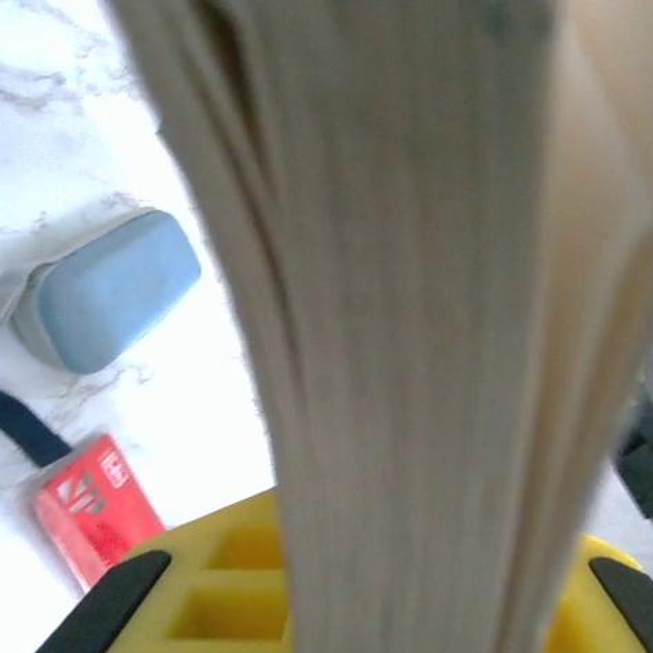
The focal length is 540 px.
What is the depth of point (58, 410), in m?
0.36
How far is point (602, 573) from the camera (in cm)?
6.0
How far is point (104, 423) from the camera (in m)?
0.40
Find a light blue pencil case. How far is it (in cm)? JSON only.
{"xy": [79, 307], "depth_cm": 36.0}
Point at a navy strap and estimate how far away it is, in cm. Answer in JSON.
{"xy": [11, 417], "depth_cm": 32.7}
